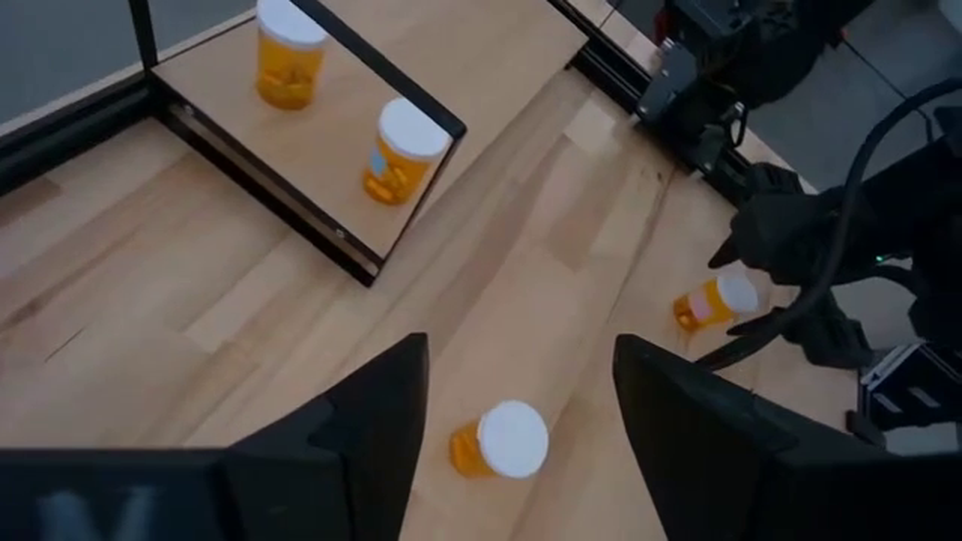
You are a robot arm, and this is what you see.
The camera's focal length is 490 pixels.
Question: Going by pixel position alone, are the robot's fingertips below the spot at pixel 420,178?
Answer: Yes.

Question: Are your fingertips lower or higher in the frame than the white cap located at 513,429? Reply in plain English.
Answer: In the frame, the fingertips appear higher than the white cap located at 513,429.

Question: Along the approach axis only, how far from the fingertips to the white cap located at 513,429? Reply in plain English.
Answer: Along where the gripper points, the separation between its tips and the white cap located at 513,429 is 152 millimetres.

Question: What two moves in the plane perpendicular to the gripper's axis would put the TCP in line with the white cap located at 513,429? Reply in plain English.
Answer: To center the white cap located at 513,429 on the tool axis, the gripper moves 7 millimetres to the right and 135 millimetres down.

